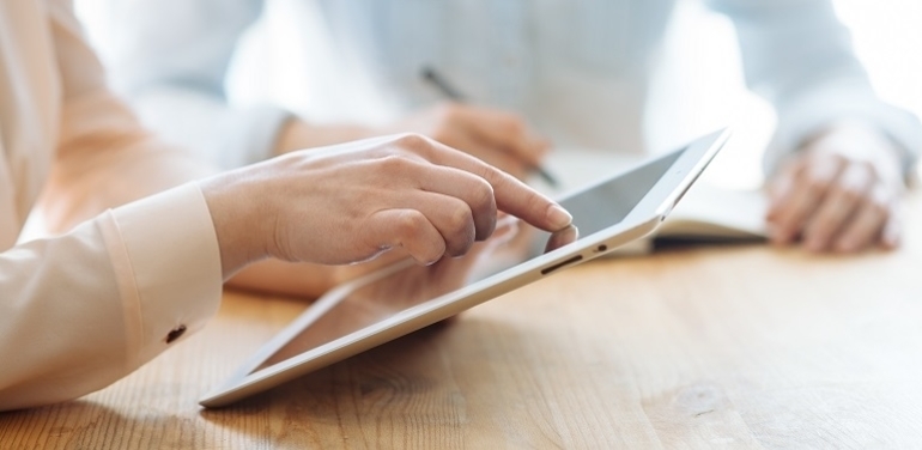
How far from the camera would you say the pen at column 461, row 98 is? Roughly 114.3 centimetres from the viewpoint.
